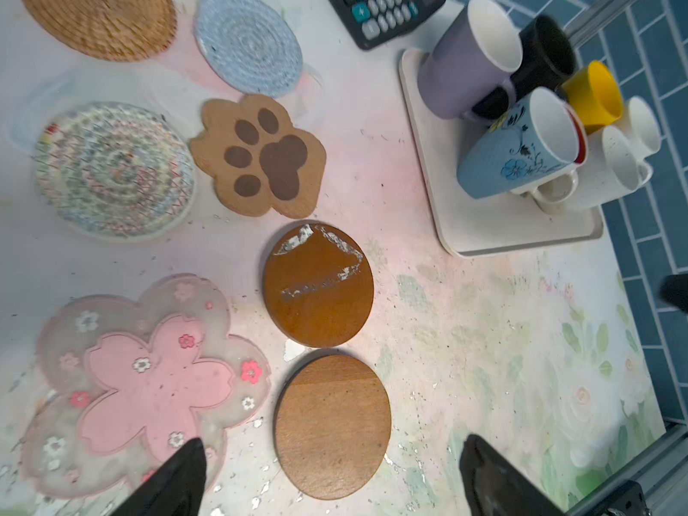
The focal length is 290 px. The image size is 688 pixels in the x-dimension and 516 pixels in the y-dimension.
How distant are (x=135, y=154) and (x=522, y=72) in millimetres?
425

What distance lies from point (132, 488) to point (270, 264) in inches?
6.88

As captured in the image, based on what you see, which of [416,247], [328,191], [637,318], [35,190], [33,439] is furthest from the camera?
[637,318]

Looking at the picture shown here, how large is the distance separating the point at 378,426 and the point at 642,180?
0.475 meters

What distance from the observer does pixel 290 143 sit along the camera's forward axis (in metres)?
0.294

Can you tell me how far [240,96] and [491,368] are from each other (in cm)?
39.7

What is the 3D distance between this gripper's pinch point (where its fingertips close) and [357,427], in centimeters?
18.7

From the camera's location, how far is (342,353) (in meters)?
0.275

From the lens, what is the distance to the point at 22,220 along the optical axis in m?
0.190

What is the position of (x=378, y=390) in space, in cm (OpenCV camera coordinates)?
(3.3, 12.0, 27.1)

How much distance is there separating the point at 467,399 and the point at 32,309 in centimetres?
39.5

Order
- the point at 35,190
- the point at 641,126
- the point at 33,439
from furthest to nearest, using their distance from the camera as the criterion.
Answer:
the point at 641,126 > the point at 35,190 > the point at 33,439

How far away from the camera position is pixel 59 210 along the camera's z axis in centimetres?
19.9

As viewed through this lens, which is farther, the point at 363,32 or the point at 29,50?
the point at 363,32

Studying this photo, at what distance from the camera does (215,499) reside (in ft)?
0.654

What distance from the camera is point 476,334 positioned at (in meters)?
0.356

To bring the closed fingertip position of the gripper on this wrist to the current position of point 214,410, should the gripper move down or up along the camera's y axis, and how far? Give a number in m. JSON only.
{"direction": "down", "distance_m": 0.052}

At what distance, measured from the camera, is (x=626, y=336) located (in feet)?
1.708

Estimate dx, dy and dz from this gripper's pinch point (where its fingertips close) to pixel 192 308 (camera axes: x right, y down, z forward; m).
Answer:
(-0.116, -0.020, 0.133)

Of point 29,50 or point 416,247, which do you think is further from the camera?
point 416,247

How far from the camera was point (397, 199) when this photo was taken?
0.347 metres

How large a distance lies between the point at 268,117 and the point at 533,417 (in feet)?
1.508

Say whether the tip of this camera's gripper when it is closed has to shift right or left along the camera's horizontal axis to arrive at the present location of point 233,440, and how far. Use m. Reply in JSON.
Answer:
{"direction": "left", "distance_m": 0.083}

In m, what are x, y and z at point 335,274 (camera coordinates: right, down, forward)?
(-0.009, 0.017, 0.277)

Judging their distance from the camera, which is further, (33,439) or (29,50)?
(29,50)

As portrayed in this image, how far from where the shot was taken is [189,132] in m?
0.257

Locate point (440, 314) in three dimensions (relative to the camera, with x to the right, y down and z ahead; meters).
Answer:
(0.112, 0.063, 0.338)
